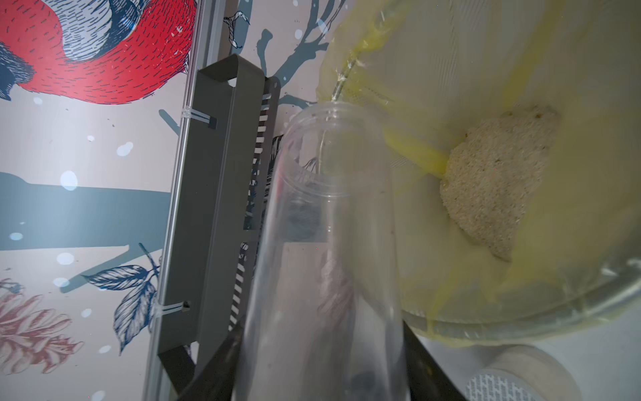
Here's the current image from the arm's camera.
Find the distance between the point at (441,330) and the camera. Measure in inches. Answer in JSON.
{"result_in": 5.6}
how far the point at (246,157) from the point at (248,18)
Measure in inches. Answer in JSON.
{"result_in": 11.6}
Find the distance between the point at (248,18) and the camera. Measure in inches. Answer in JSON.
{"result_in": 16.1}
